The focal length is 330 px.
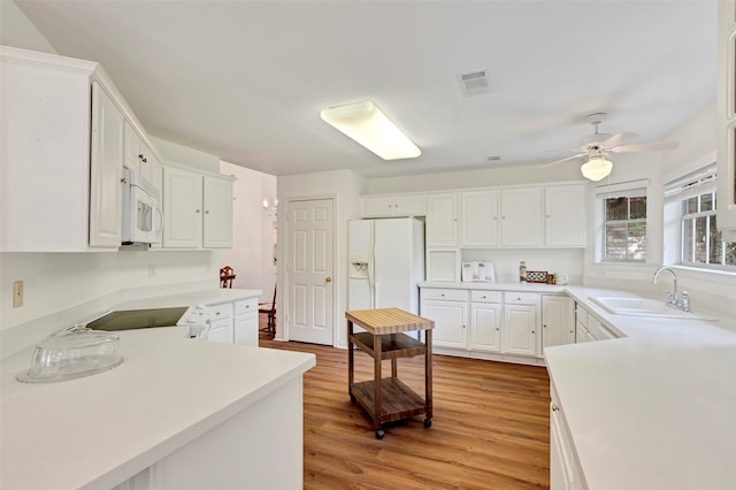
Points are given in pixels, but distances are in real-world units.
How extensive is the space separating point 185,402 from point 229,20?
167cm

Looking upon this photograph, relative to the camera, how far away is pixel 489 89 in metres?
2.29

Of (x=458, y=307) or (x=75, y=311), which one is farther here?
(x=458, y=307)

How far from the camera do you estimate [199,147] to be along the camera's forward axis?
362cm

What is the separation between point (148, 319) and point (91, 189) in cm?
109

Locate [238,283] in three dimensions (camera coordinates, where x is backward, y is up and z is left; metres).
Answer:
(-7.50, -0.87, 2.91)

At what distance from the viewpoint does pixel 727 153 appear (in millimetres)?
1113

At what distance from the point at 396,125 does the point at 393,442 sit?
2514mm

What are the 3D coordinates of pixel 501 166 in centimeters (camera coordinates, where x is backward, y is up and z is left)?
(-447, 105, -179)

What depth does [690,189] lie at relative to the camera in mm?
2908

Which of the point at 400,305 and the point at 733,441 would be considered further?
the point at 400,305

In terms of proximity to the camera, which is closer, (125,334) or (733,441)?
(733,441)

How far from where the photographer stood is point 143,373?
1.22 meters

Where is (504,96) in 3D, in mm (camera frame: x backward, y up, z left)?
(-2395, 1068, -977)

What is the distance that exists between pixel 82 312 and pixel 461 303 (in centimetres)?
362

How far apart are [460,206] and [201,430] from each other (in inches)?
158

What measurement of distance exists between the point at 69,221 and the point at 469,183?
4322mm

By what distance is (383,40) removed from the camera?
1.76 metres

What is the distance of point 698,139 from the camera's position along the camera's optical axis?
2730mm

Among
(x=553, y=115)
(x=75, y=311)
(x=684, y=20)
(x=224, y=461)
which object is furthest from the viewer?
(x=553, y=115)

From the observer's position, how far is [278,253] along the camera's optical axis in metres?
4.91

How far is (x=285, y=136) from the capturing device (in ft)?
10.6

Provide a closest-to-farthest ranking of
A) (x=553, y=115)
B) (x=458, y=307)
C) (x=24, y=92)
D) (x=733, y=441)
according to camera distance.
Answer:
(x=733, y=441) < (x=24, y=92) < (x=553, y=115) < (x=458, y=307)
